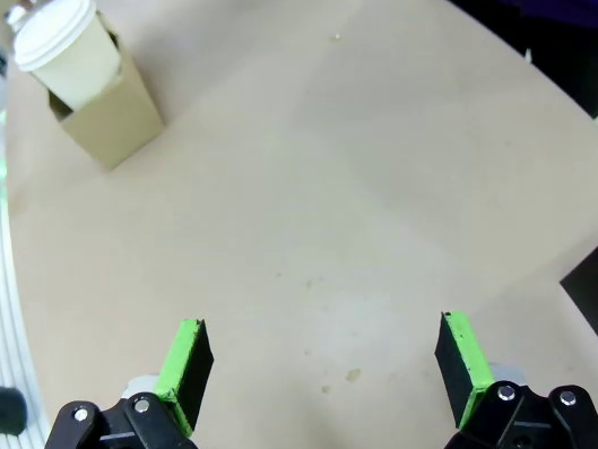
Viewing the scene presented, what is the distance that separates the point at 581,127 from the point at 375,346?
0.909ft

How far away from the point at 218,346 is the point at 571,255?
293mm

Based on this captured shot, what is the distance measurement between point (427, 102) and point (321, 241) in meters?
0.17

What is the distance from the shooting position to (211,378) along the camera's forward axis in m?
0.31

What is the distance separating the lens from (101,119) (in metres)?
0.37

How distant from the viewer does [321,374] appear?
0.29m

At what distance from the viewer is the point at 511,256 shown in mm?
290

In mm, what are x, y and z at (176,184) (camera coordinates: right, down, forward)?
(-120, -39, 392)

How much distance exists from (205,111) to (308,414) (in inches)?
12.45

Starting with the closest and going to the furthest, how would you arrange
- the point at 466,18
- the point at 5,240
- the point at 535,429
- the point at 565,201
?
the point at 535,429 < the point at 565,201 < the point at 466,18 < the point at 5,240

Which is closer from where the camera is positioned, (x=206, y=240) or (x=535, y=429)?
(x=535, y=429)

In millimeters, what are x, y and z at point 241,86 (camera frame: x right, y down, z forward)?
(-62, -149, 424)

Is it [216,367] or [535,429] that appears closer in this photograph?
[535,429]

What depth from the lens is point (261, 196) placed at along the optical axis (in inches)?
14.30

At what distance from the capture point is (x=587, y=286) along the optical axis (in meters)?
0.23

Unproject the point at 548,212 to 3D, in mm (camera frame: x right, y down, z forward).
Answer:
(205, -10, 295)

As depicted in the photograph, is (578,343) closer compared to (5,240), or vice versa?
(578,343)

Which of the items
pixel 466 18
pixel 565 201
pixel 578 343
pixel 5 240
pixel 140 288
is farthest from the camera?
pixel 5 240

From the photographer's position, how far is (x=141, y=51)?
0.51 metres

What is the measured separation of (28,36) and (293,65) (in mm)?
271

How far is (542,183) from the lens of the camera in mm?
306

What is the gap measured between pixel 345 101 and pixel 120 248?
0.26 meters

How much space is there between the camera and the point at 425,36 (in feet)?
1.30
